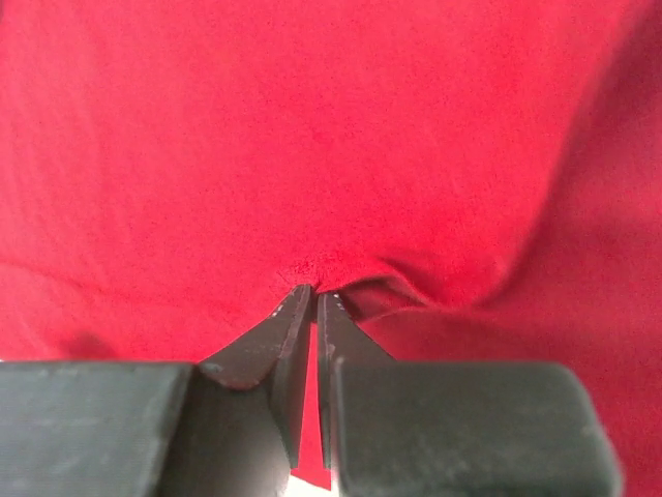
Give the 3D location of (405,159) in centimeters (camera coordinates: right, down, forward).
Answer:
(3.1, -4.0, 16.9)

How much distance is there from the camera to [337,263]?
0.190 m

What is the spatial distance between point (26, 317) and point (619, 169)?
0.445 meters

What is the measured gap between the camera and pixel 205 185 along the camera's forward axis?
0.745ft

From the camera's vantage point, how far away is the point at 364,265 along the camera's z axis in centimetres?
18.1

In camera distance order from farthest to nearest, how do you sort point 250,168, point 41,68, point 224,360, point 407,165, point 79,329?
point 79,329 > point 41,68 > point 250,168 > point 407,165 > point 224,360

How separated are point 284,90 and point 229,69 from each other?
37mm

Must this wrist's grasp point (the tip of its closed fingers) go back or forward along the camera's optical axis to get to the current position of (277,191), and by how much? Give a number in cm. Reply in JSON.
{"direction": "forward", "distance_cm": 5.3}

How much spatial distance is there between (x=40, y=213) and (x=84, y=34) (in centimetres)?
15.2

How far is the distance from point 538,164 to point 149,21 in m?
0.218

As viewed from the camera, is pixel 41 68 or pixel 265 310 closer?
pixel 265 310

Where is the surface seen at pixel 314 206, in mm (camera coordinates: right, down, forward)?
(-8, -23, 193)

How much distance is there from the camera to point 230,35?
0.656ft

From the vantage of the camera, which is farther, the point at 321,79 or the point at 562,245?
the point at 321,79

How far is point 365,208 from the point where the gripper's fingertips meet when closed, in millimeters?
53

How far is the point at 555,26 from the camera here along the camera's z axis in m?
0.129

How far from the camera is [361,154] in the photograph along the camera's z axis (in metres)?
0.178

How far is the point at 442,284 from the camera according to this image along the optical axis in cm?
16.6

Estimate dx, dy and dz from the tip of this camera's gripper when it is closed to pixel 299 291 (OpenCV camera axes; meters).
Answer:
(-0.005, -0.003, -0.004)

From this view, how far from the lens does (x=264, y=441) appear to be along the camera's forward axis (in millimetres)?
67

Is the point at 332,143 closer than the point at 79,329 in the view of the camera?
Yes

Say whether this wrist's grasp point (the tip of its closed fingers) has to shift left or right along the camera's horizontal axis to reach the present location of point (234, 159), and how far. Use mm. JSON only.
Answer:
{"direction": "left", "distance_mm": 45}

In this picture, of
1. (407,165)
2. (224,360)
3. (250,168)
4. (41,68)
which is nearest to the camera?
(224,360)

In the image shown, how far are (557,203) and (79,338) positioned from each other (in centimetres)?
35.3

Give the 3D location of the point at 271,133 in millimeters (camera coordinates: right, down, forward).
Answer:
(-29, -60, 199)

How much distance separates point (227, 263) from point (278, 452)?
0.157 metres

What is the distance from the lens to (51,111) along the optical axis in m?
0.293
